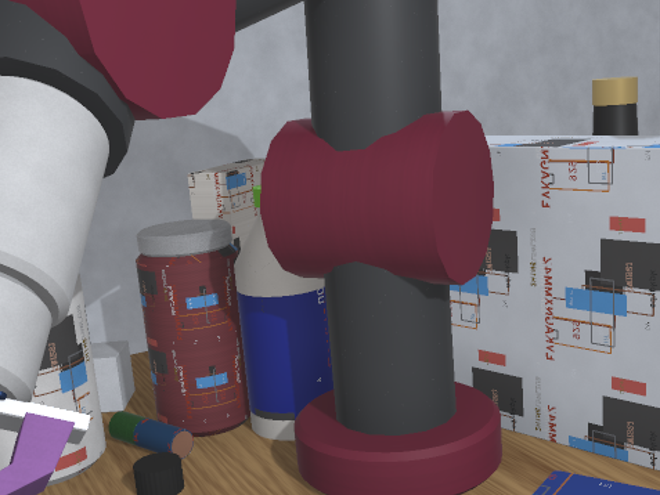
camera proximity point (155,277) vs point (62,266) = Point (62,266).
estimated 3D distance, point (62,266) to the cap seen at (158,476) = 28 centimetres.
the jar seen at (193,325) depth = 63 centimetres.
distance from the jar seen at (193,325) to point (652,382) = 31 centimetres.
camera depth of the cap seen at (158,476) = 56 centimetres.
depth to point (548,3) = 128 centimetres.
